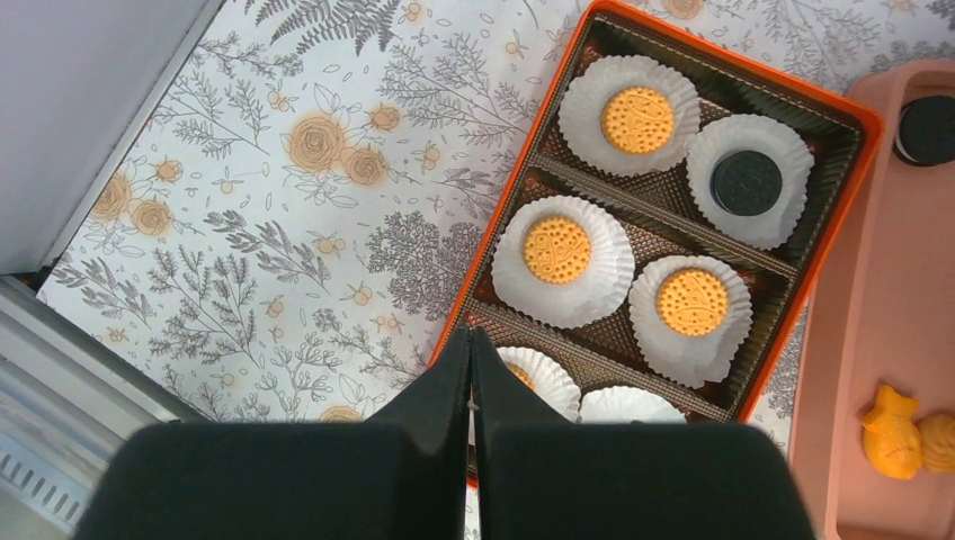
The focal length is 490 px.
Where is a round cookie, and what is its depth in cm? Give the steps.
Position in the image: (690, 297)
Edges: (657, 302), (728, 302)
Size in pixels = 728 - 657 = 71 px
Real size ≈ 4.9 cm
Distance from the camera = focal length × real size / size in pixels = 490 × 4.9 / 71 = 33.8 cm
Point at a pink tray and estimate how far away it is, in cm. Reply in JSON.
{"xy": [880, 329], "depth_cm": 33.7}
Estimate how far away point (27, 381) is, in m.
0.378
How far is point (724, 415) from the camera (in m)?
0.310
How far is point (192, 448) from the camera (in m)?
0.032
